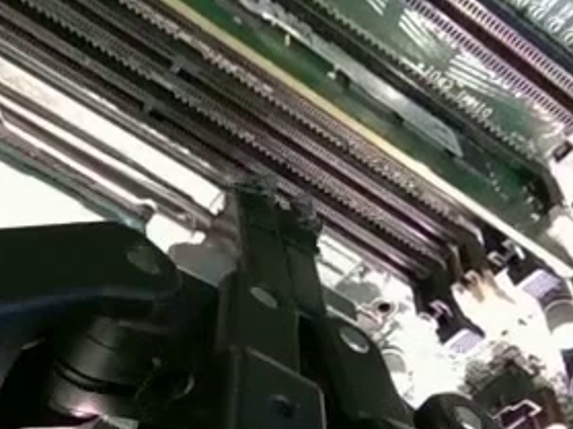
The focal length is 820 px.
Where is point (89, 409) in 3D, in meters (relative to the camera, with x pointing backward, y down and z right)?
(-0.105, 0.026, -0.026)

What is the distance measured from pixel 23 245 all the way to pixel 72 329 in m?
0.012

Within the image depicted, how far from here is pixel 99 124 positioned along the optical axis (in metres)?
0.162

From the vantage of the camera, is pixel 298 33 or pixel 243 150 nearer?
pixel 298 33

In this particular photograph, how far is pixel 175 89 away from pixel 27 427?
8.1 cm

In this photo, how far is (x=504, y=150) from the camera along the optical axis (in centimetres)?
16.3

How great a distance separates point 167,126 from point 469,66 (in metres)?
0.058

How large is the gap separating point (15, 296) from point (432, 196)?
0.102 meters

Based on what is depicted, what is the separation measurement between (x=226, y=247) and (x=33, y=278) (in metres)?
0.048

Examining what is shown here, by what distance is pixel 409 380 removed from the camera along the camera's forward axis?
201 millimetres

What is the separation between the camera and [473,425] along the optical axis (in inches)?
4.62

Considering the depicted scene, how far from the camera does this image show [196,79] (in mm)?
155

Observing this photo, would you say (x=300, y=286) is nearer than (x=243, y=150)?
Yes

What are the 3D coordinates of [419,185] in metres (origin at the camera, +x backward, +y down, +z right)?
(-0.168, -0.005, 0.026)

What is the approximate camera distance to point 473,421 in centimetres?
11.9

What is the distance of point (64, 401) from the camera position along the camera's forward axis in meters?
0.104

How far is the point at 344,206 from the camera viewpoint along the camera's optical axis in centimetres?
17.6

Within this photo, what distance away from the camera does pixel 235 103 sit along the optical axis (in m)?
0.159

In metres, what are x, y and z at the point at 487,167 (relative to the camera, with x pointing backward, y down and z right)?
(-0.153, -0.008, 0.036)

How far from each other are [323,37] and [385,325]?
0.078 meters
